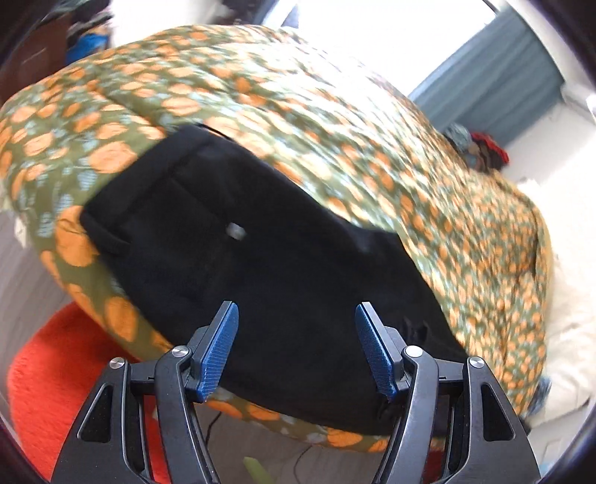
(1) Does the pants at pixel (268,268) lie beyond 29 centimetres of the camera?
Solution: No.
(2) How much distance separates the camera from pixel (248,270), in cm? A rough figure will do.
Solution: 20 centimetres.
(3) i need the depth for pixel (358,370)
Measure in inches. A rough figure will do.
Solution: 8 inches.
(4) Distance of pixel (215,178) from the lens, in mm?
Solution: 193 millimetres.
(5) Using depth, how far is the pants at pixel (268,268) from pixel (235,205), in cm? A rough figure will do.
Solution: 6 centimetres.
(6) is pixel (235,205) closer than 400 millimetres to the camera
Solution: Yes.
